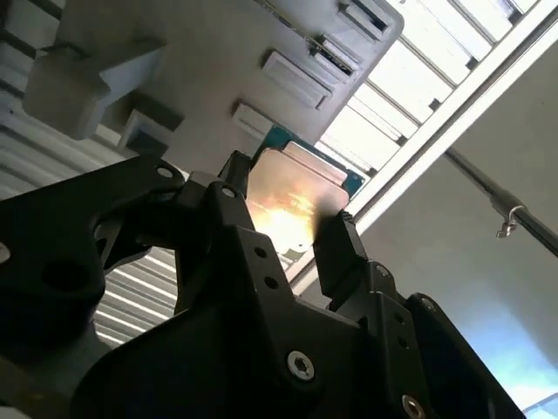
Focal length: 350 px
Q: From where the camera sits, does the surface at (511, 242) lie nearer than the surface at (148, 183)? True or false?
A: false
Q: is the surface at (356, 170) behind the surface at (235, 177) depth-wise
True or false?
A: true
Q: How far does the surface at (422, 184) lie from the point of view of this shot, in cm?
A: That's 127 cm.
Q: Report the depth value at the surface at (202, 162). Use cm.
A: Depth: 32 cm.
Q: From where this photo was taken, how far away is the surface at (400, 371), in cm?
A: The depth is 7 cm.
